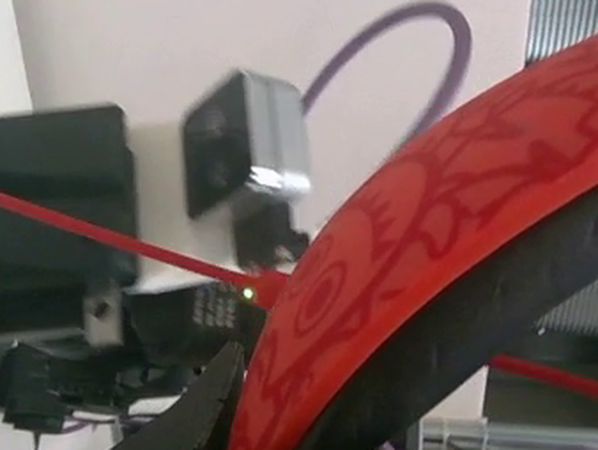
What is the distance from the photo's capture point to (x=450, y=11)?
731 millimetres

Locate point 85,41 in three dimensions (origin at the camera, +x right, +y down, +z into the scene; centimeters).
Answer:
(-24.0, -20.5, 79.0)

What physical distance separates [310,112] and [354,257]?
731 millimetres

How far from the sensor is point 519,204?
64 millimetres

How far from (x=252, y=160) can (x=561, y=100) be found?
0.145 metres

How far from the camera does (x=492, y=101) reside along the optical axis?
0.272ft

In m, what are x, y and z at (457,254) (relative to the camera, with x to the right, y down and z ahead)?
(0.015, 0.003, 0.065)

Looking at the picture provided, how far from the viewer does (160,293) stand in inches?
11.27

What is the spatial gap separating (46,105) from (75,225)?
2.232ft

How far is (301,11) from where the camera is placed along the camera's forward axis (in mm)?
754

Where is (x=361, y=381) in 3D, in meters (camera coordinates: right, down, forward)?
(0.006, 0.015, 0.067)

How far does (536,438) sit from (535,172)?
0.929 m

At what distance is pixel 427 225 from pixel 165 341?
0.769 ft

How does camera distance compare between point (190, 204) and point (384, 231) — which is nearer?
point (384, 231)

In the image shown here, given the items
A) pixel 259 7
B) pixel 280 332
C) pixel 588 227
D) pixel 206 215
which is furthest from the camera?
pixel 259 7

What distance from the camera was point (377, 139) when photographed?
0.801 metres

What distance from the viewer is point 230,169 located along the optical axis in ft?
0.717

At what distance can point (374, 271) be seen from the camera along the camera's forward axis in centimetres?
7.4

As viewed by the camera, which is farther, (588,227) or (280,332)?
(280,332)

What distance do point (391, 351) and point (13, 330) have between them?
190 mm

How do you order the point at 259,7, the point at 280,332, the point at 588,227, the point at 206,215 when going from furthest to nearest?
the point at 259,7, the point at 206,215, the point at 280,332, the point at 588,227

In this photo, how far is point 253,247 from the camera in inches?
9.07

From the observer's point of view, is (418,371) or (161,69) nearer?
(418,371)
